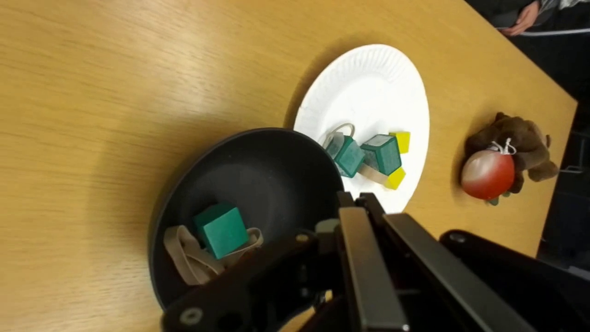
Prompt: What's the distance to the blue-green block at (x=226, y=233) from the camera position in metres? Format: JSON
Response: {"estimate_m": 0.257}

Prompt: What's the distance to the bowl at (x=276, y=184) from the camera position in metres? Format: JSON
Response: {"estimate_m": 0.318}

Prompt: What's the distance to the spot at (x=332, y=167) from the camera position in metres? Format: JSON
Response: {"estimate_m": 0.288}

